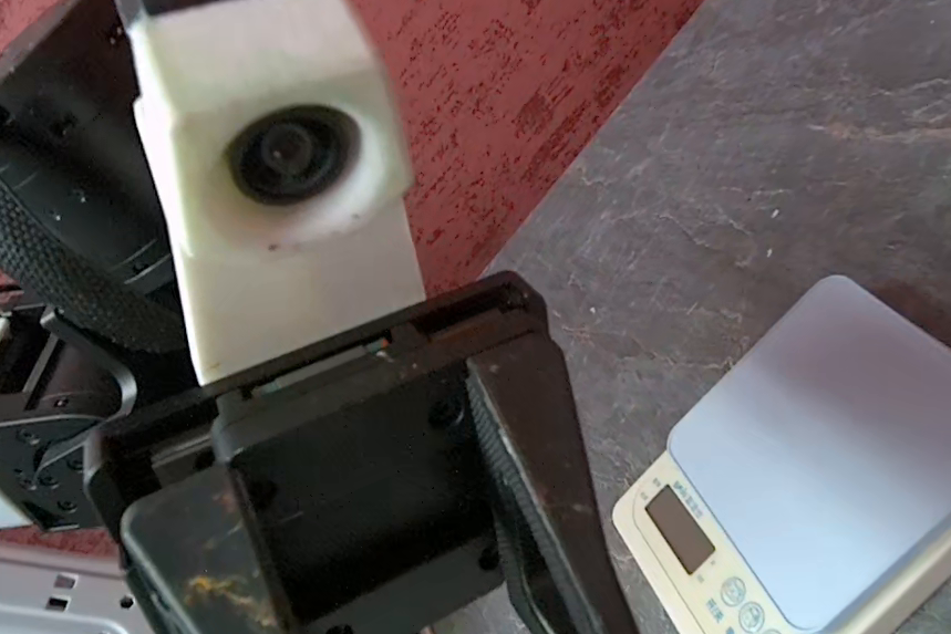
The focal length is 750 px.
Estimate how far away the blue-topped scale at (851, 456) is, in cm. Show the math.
Real span ≈ 13.2 cm
Edges: (691, 408), (925, 599)
Apparent span = √((925 - 691)² + (599 - 408)²) = 302 px
Depth = focal length × real span / apparent span = 750 × 13.2 / 302 = 32.8 cm
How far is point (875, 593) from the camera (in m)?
0.298
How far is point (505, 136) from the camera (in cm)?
69.5
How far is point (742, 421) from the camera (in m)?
0.375
